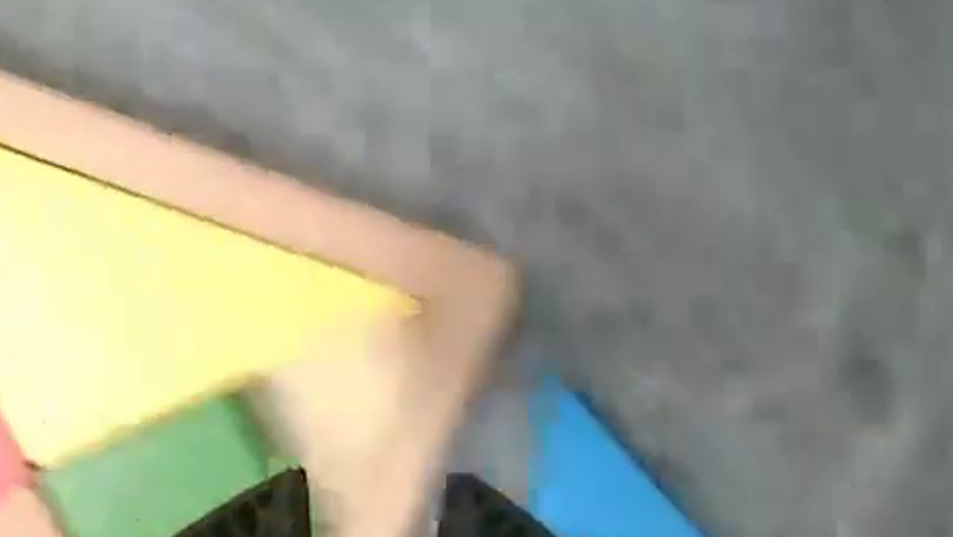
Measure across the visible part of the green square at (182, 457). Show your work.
Physical size ≈ 4.1 cm
Edges: (64, 533), (253, 412)
Size in pixels = √((253 − 64)² + (533 − 412)²) = 224 px
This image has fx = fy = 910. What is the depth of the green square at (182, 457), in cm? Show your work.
Distance from the camera = focal length × physical size / size in pixels = 910 × 4.1 / 224 = 16.7 cm
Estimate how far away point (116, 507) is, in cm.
16.3
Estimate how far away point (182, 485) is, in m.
0.163
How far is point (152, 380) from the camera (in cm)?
15.9
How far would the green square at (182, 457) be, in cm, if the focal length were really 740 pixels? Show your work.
Distance from the camera = focal length × physical size / size in pixels = 740 × 4.1 / 224 = 13.5 cm
